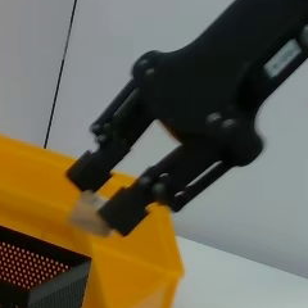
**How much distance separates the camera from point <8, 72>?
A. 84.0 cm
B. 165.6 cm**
A

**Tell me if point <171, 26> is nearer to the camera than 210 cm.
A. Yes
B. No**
A

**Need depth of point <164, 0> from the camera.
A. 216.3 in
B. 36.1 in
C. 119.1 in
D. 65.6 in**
B

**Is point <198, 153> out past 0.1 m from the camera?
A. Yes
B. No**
A

